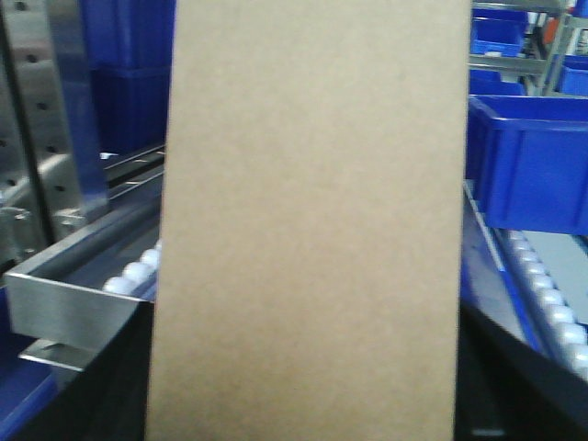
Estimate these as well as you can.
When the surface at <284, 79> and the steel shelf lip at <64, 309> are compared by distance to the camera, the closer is the surface at <284, 79>.
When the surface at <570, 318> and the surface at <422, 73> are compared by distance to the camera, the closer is the surface at <422, 73>.
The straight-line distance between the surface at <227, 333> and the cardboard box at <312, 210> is 2.8 cm.
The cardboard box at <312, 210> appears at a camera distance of 8.4 cm.
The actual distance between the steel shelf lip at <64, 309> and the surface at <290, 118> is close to 42.6 cm.
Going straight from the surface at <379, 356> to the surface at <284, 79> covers 5.4 cm.
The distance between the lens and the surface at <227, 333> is 8.5 cm.
